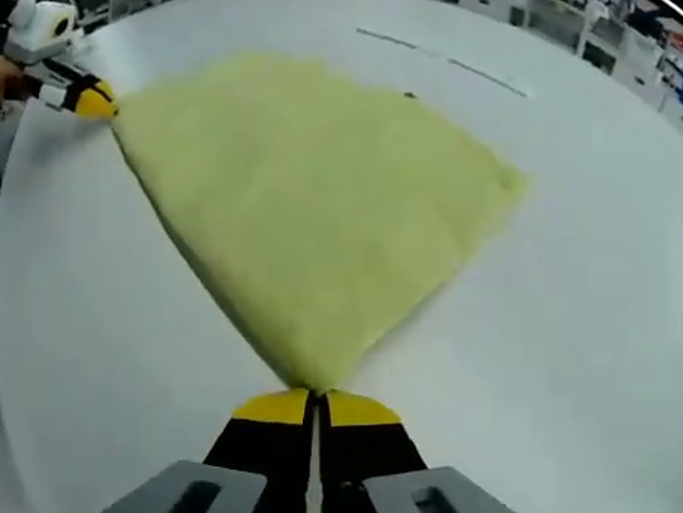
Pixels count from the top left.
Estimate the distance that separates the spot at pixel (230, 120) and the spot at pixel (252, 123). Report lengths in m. 0.023 meters or so.
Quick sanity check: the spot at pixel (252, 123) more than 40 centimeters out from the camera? nope
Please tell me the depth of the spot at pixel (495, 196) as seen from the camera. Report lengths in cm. Roughly 19.1 centimeters from the viewpoint.
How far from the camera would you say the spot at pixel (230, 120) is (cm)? The camera is 23.2 centimeters from the spot at pixel (230, 120).
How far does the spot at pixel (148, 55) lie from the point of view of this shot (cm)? 40.3 centimeters.
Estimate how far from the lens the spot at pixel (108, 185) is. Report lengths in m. Close to 0.191 meters.
